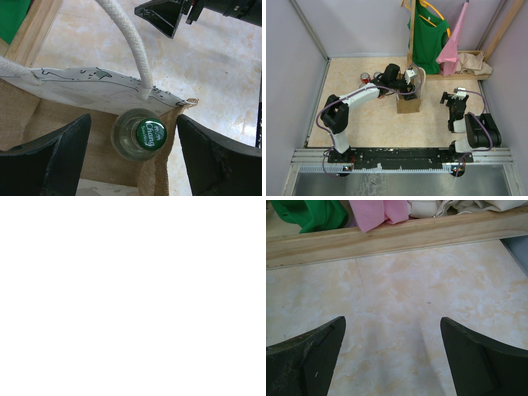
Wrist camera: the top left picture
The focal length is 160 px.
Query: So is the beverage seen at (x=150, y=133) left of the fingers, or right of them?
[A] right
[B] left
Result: [A]
